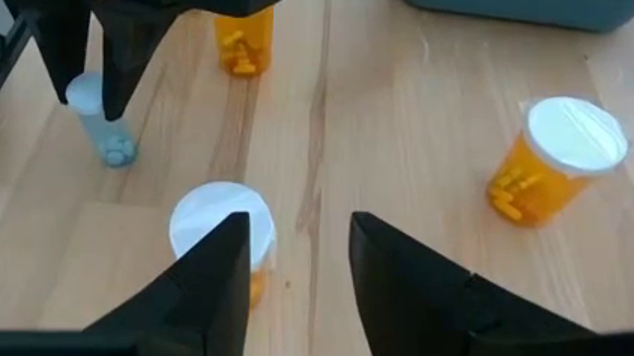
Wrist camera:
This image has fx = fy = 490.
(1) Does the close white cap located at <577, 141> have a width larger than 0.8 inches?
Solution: yes
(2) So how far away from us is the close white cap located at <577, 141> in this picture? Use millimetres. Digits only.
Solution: 229
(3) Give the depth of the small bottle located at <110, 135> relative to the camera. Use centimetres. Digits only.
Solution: 27.9
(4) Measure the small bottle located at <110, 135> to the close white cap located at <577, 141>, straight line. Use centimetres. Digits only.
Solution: 24.2
